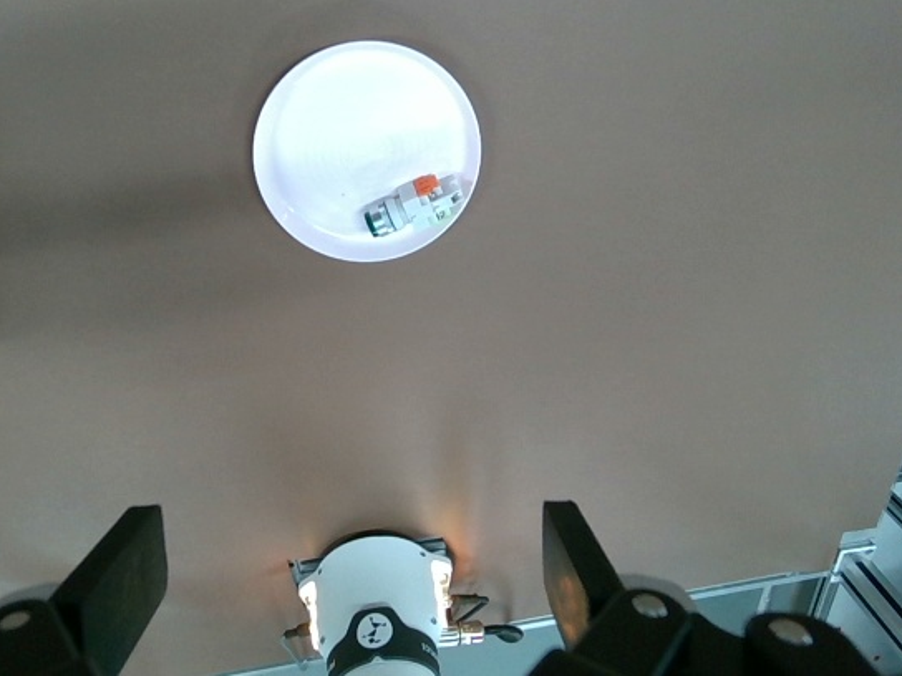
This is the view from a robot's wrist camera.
> How far ahead, along the approach direction, is the white plate at (365, 116) from the gripper fingers, in metres? Digits only.
0.373
> In the image, to point at the white plate at (365, 116), up or down for the end effector?
up
